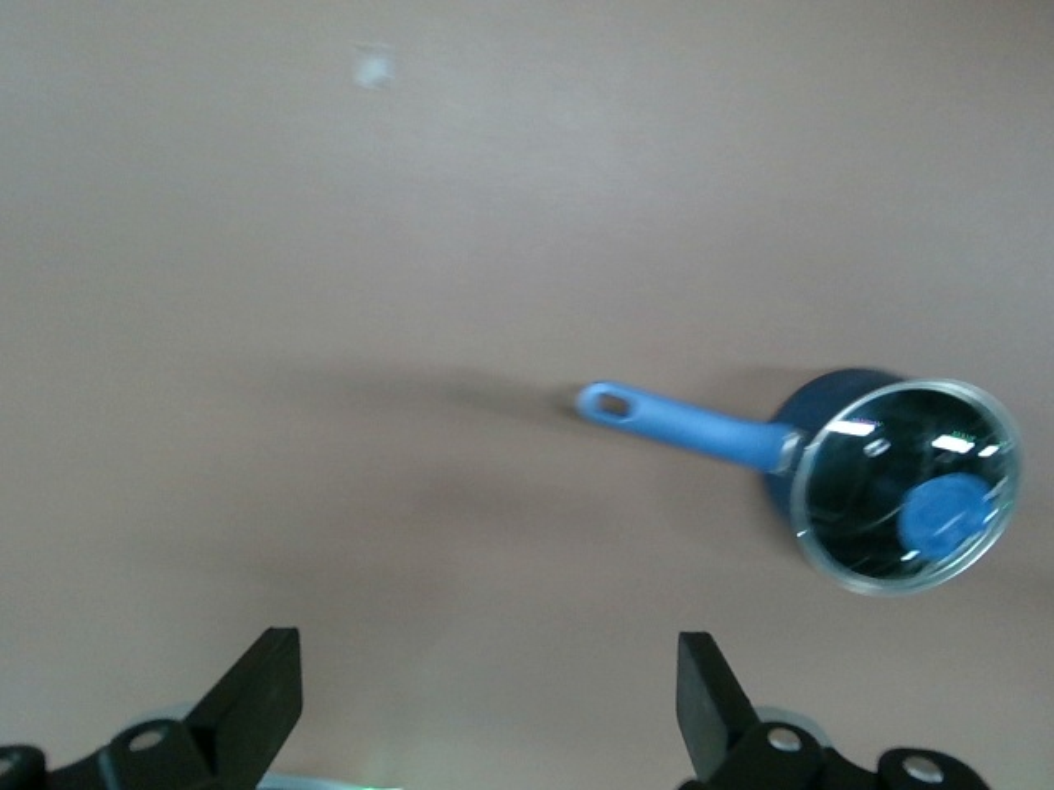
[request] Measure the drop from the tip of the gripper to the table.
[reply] 37.2 centimetres
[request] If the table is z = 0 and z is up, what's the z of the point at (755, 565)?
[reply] 0.0 centimetres
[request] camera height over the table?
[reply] 51.6 centimetres
